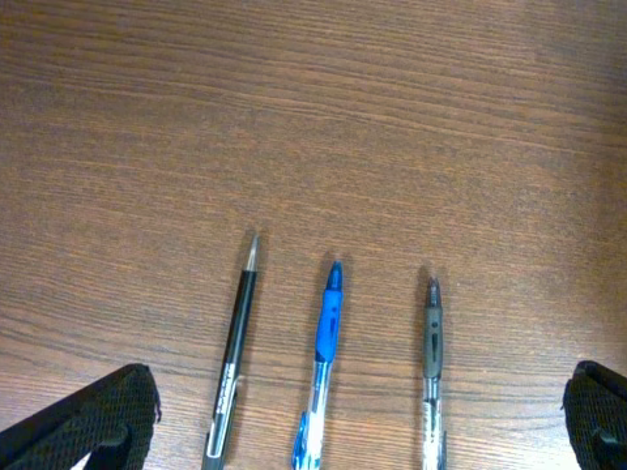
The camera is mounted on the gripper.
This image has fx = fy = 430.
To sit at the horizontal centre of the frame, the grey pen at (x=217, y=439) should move right.
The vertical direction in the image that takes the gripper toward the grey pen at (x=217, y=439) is down.
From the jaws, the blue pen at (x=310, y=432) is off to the left as seen in the photo.
